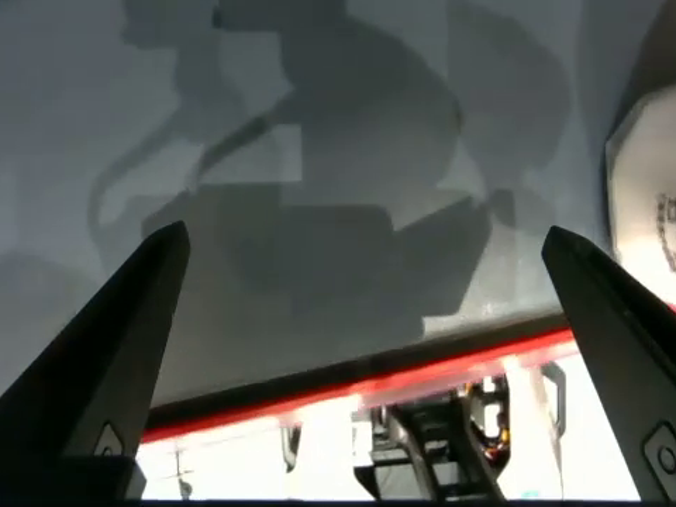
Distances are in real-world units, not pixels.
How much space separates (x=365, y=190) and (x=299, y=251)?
0.098 feet

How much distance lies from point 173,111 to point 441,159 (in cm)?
8.8

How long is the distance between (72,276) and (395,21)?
0.132 m

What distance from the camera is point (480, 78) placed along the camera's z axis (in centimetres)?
15.7

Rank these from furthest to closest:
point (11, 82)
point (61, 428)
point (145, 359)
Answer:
1. point (11, 82)
2. point (145, 359)
3. point (61, 428)

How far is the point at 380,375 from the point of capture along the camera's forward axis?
162 millimetres

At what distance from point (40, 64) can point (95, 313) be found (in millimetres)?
95

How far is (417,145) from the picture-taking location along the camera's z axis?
0.157m

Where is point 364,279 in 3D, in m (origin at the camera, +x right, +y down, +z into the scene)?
(0.009, 0.009, 0.159)

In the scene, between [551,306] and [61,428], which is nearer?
[61,428]

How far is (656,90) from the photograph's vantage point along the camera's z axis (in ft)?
0.527

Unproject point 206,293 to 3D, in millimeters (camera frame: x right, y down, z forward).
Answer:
(-43, 13, 153)

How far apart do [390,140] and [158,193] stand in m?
0.077

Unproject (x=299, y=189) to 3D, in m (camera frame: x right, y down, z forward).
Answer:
(-0.013, -0.021, 0.154)

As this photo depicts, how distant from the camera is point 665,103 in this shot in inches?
5.77

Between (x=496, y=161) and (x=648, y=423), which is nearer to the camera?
(x=648, y=423)

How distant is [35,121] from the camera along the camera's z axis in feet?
0.467

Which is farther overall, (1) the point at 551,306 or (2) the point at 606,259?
(1) the point at 551,306

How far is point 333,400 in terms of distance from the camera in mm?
160

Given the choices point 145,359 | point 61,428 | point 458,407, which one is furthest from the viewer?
point 458,407

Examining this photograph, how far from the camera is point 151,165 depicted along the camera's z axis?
14.7 cm

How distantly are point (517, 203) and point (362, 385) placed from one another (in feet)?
0.272

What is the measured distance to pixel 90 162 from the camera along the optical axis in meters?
0.145
